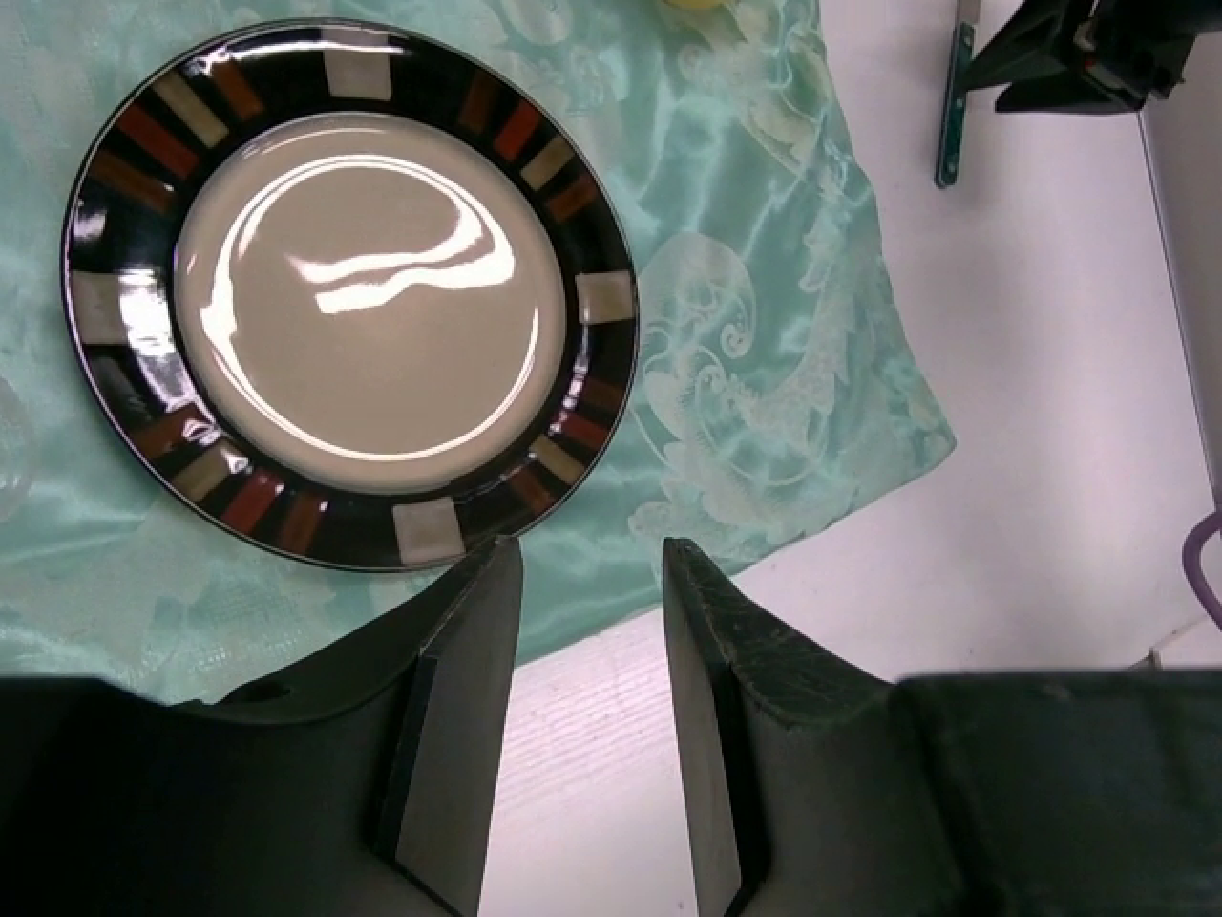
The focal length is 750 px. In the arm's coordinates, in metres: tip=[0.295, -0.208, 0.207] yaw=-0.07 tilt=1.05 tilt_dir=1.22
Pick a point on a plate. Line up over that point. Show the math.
Plate: at (354, 287)
Spot straight below the gripper: (417, 547)
Error right in the image ≈ -0.027 m
Error up in the image ≈ 0.108 m
Image right, in the arm's axes = (cos(yaw), sin(yaw)) = (cos(-0.07), sin(-0.07)) = (0.998, -0.070)
Image up, in the arm's axes = (-sin(yaw), cos(yaw)) = (0.070, 0.998)
Move = error right × image right + error up × image up = -0.027 × (0.998, -0.070) + 0.108 × (0.070, 0.998) = (-0.019, 0.110) m
New position = tip + move = (0.295, -0.208) + (-0.019, 0.110) = (0.276, -0.098) m
Distance to move = √((-0.019)² + 0.110²) = 0.112 m
Lined up to begin with (within 0.02 m)? 0.112 ≥ 0.02, so no
